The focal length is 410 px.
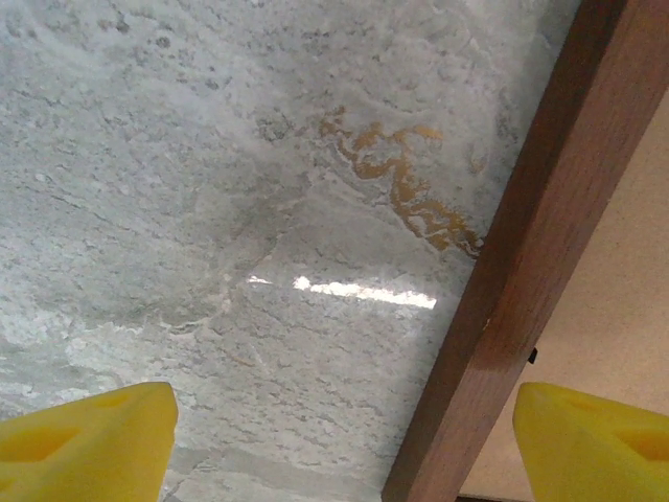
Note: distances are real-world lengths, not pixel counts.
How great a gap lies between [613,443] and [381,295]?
2.33 inches

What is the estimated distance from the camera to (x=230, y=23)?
8.3 cm

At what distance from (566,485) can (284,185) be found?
0.271 ft

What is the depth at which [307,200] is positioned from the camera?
0.099 metres

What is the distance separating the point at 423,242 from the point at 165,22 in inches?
2.95

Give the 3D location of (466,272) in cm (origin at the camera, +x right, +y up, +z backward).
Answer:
(3.3, -0.5, -10.8)

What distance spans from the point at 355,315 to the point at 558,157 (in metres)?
0.062

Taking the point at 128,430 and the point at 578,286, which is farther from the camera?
the point at 578,286

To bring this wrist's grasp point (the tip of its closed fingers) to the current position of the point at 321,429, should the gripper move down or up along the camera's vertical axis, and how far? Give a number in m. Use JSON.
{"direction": "down", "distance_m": 0.021}

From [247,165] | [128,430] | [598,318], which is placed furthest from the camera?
[598,318]

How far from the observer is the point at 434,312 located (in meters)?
0.113

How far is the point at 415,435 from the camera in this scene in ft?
0.405

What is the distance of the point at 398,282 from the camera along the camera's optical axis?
0.356 ft

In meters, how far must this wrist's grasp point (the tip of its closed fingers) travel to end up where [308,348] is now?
0.026

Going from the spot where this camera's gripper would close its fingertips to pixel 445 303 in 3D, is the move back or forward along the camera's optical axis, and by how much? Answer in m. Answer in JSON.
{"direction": "forward", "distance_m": 0.019}

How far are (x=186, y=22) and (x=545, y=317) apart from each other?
0.103 metres

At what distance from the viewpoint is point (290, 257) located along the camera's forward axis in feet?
0.342

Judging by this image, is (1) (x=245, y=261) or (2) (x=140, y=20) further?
(1) (x=245, y=261)

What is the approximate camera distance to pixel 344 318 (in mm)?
112

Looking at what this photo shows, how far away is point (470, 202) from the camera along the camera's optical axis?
0.329ft

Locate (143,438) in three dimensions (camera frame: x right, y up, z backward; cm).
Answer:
(-3.9, -3.7, -8.0)

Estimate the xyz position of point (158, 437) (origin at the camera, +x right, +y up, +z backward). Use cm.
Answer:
(-3.8, -3.9, -8.6)

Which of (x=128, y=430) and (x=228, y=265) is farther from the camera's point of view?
(x=228, y=265)

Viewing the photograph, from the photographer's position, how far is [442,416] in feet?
0.363

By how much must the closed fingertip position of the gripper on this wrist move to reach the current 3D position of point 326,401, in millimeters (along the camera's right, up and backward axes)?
(-5, -10, -31)

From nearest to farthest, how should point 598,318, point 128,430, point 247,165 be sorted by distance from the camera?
point 128,430 < point 247,165 < point 598,318
